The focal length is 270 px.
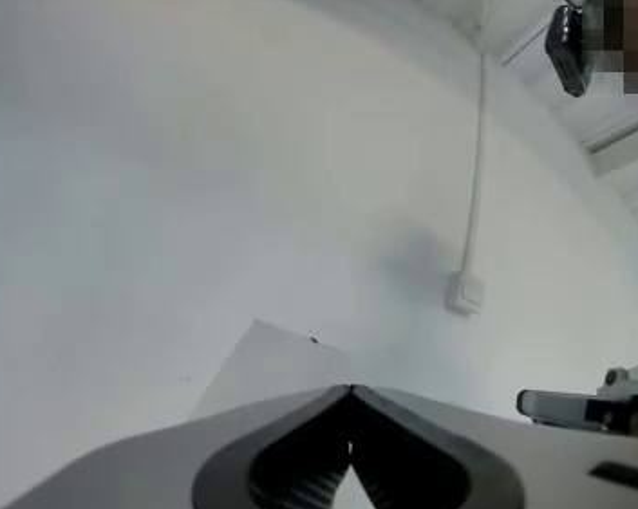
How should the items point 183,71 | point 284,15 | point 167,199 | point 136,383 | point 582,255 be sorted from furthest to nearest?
point 582,255 > point 284,15 > point 183,71 > point 167,199 > point 136,383

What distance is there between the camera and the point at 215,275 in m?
0.503

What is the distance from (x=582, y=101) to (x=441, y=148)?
121.7 cm

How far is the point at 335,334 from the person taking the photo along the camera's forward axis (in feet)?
1.727

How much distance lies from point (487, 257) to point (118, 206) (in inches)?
35.40

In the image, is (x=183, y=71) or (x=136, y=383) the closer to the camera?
(x=136, y=383)

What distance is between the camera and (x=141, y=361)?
43.0 cm

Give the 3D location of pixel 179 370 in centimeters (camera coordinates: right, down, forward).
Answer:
(-24.9, 20.3, 44.2)

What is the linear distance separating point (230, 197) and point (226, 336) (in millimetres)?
273

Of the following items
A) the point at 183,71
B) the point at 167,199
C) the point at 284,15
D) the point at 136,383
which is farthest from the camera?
the point at 284,15

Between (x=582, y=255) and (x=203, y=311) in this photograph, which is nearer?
(x=203, y=311)

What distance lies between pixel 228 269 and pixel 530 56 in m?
1.668

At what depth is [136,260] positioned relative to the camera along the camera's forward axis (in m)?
0.472

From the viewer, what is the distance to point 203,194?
21.07 inches

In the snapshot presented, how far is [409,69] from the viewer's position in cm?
81.0

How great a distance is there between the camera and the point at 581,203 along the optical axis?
0.949m

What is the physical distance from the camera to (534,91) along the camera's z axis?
1.099 metres

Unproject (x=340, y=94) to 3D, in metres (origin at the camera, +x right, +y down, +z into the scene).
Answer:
(0.052, -0.444, 0.693)

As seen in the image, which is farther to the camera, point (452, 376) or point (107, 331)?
point (452, 376)

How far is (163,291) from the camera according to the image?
0.472 metres

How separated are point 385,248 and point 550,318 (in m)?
0.658

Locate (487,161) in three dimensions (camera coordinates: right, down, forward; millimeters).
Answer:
(561, -321, 791)

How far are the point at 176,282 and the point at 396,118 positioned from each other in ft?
2.310
